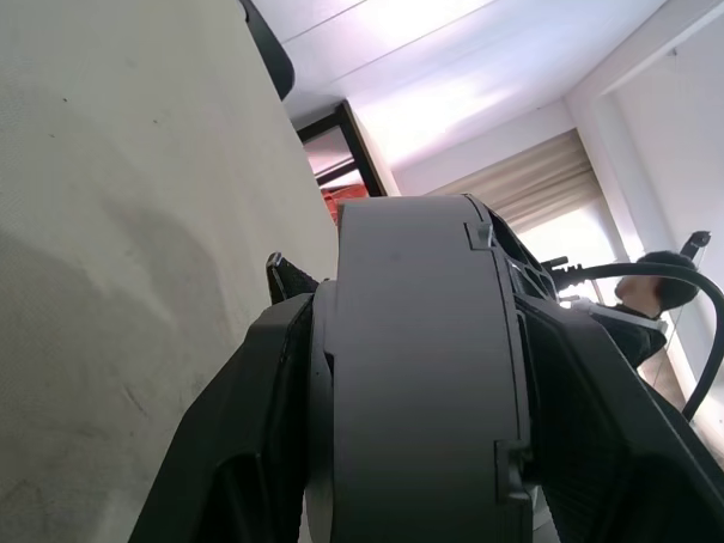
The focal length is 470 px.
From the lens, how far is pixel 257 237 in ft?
0.945

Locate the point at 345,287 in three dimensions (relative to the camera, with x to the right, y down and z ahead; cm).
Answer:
(-0.3, 0.3, 8.0)

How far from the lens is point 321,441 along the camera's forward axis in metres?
0.074

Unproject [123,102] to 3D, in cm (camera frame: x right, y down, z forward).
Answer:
(-9.7, -6.9, 19.0)

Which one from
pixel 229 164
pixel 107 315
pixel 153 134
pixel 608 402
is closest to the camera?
pixel 608 402

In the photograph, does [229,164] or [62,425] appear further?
[229,164]

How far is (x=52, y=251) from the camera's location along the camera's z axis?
0.119 meters

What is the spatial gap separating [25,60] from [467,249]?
14.7cm

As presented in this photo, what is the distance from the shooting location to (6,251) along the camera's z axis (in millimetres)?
106

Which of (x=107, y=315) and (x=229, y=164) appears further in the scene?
(x=229, y=164)

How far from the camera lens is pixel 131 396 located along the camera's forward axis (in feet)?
0.412

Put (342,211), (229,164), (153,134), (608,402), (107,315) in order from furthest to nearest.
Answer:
1. (229,164)
2. (153,134)
3. (107,315)
4. (342,211)
5. (608,402)

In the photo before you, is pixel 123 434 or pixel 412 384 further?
pixel 123 434

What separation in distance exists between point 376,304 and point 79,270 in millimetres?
93

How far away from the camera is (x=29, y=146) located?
12.8 cm

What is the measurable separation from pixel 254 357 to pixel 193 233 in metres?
0.147

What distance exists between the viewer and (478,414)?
68 mm

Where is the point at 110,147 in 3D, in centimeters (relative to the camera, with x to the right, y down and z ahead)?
(-9.0, -4.4, 16.7)

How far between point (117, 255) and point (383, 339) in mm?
109

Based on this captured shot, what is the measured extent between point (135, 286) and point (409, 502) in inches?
4.64

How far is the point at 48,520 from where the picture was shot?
0.293 feet

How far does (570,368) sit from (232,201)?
0.234m

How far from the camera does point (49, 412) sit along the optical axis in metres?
0.099
